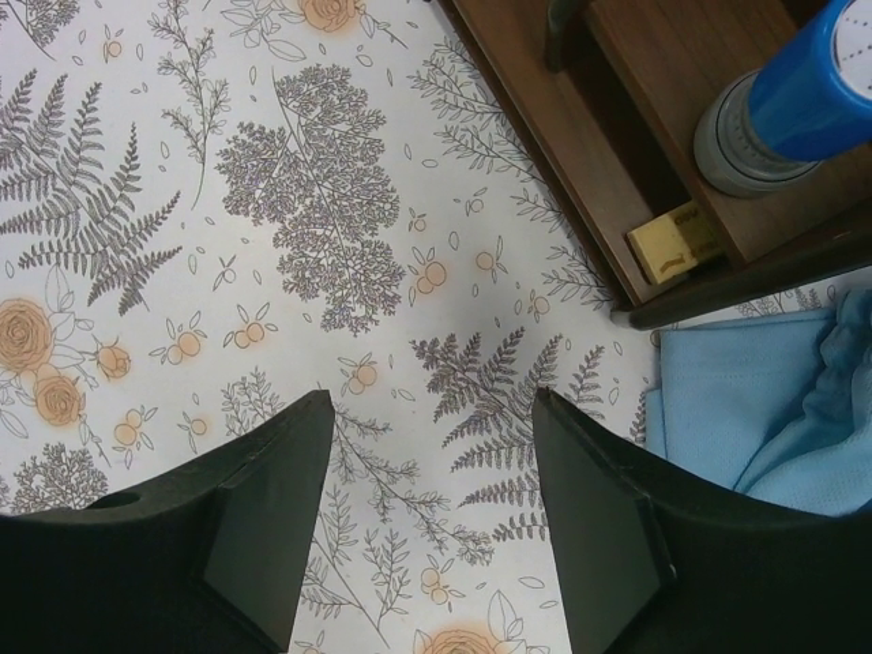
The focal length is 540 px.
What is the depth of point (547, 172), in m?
0.241
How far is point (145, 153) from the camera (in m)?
0.272
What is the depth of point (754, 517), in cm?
6.2
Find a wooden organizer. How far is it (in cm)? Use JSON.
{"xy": [606, 123], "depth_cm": 20.1}
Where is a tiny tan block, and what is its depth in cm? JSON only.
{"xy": [676, 241], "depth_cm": 18.7}
